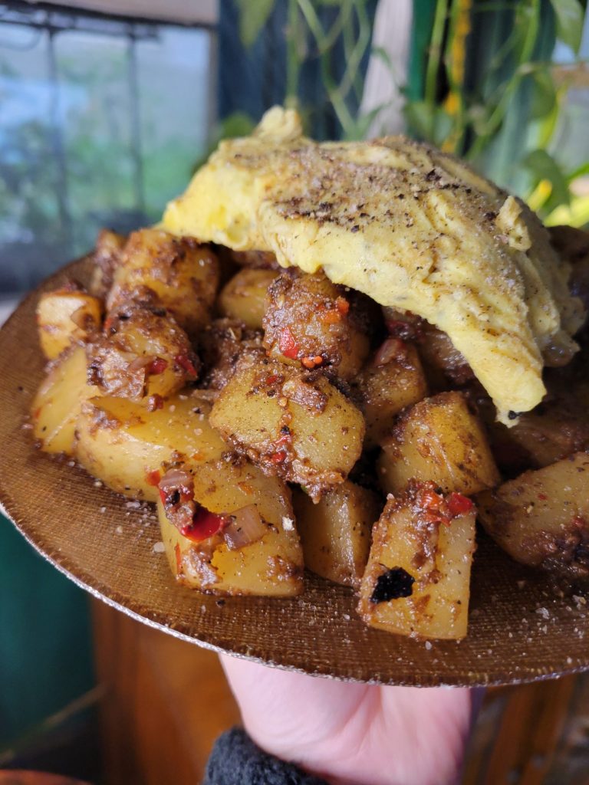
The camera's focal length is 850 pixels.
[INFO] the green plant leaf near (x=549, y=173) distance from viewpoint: 73.2 centimeters
